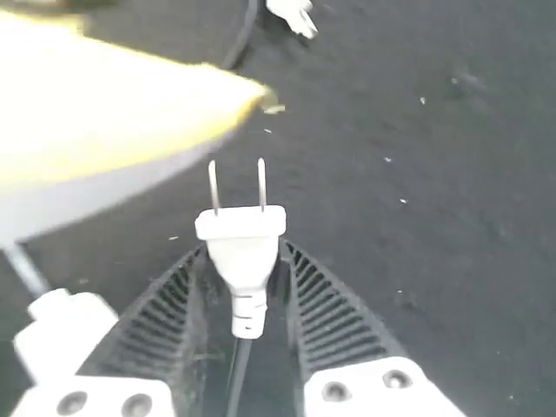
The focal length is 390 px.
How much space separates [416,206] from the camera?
0.200m

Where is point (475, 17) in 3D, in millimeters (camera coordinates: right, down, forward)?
(124, -113, 243)

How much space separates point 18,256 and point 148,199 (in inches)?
2.13

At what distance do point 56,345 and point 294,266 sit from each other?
0.305 ft

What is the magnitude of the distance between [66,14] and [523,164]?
0.249 m

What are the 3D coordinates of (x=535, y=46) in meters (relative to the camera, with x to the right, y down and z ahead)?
(0.165, -0.098, 0.247)

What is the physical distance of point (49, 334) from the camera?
0.463 ft

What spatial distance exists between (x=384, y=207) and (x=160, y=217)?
0.107 meters

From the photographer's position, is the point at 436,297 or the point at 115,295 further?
the point at 436,297

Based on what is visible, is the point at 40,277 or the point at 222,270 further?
the point at 40,277

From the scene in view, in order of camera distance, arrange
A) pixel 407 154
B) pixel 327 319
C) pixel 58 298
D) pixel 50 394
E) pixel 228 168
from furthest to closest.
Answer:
1. pixel 407 154
2. pixel 228 168
3. pixel 58 298
4. pixel 327 319
5. pixel 50 394

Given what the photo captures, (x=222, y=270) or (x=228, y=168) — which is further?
(x=228, y=168)

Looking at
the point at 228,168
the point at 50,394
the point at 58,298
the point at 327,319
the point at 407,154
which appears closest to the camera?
the point at 50,394

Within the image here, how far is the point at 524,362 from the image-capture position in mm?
190

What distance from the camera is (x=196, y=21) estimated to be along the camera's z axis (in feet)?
0.659

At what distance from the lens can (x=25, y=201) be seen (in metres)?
0.163

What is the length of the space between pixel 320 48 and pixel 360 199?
0.085m

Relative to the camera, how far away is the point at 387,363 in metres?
0.078

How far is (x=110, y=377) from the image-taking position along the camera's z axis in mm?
75

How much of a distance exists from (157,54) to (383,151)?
0.122 metres

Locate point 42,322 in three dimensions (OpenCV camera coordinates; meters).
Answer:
(-0.084, 0.044, 0.143)

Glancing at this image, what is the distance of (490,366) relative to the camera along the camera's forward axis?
0.185 meters

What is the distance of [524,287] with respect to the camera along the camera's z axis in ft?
0.657
